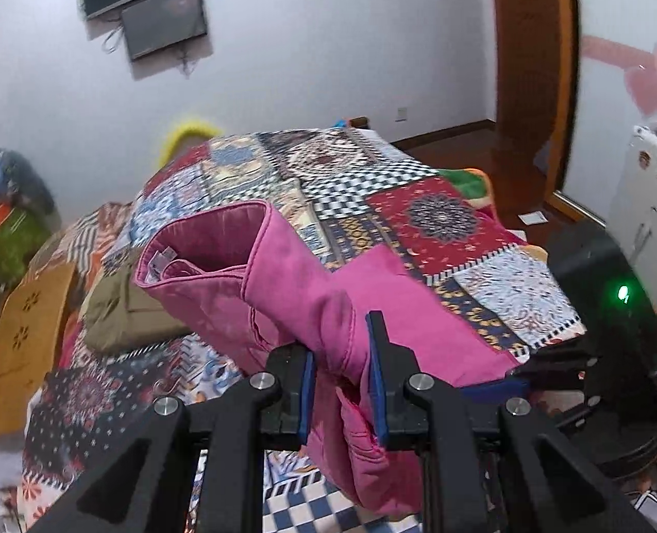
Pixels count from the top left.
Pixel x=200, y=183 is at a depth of 692 mm.
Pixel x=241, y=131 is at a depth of 1510 mm.
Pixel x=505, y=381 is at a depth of 173 mm.
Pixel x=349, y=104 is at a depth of 1647 mm.
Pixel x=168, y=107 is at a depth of 1270 mm.
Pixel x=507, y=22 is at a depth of 1375 mm.
